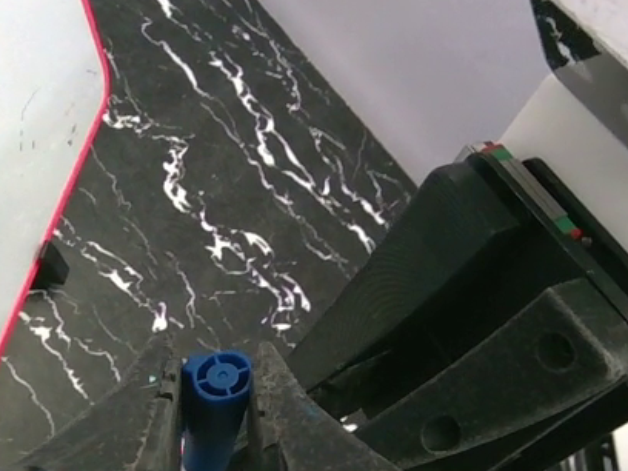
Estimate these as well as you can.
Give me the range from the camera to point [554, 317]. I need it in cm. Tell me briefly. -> The z-distance from the camera to point [554, 317] is 14.2cm.
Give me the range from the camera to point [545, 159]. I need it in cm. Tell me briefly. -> The z-distance from the camera to point [545, 159] is 16.6cm.
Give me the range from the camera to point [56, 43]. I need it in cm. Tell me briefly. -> The z-distance from the camera to point [56, 43] is 37.6cm.
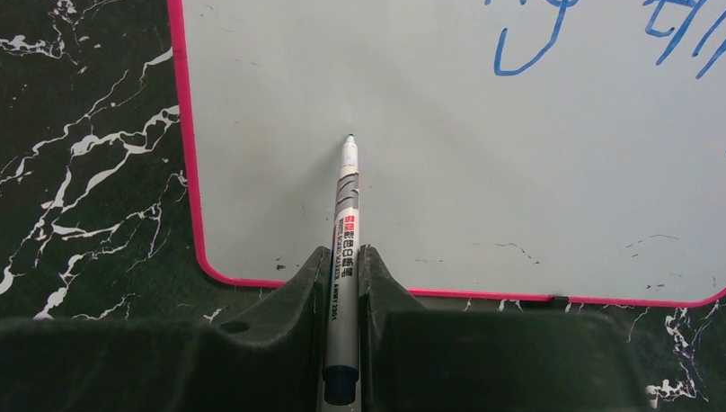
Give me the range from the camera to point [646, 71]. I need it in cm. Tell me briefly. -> The z-distance from the camera to point [646, 71] is 19.9cm.
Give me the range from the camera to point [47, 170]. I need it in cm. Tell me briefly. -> The z-distance from the camera to point [47, 170] is 28.0cm.
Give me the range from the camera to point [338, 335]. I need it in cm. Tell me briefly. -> The z-distance from the camera to point [338, 335] is 11.2cm.
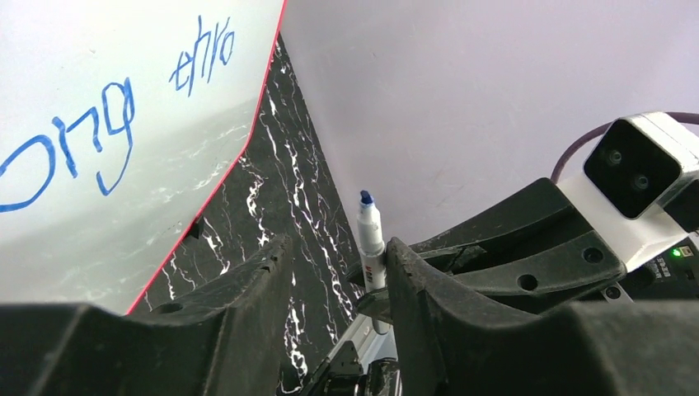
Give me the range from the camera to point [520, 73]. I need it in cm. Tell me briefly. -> The z-distance from the camera to point [520, 73] is 56.4cm.
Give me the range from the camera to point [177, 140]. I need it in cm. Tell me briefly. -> The z-distance from the camera to point [177, 140] is 24.0cm.
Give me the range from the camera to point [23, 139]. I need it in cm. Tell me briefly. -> The z-distance from the camera to point [23, 139] is 11.6cm.
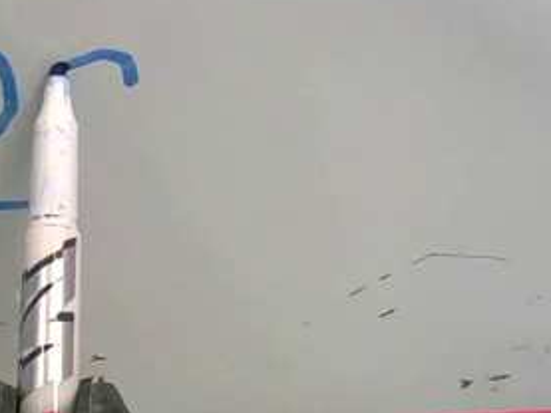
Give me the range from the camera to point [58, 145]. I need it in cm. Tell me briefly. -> The z-distance from the camera to point [58, 145] is 14.7cm.
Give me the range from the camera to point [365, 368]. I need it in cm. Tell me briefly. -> The z-distance from the camera to point [365, 368] is 23.1cm.
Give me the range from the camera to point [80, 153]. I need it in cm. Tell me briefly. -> The z-distance from the camera to point [80, 153] is 16.4cm.
